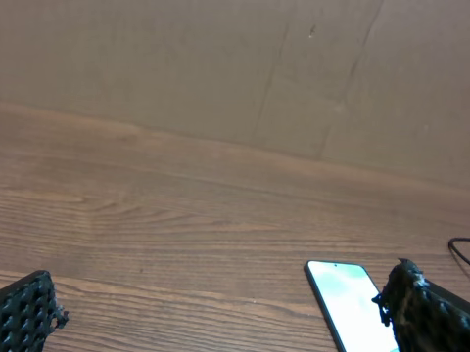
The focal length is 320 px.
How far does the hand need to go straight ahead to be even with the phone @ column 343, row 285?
7.4 inches

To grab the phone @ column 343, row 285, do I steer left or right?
right

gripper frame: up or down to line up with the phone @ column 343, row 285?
down

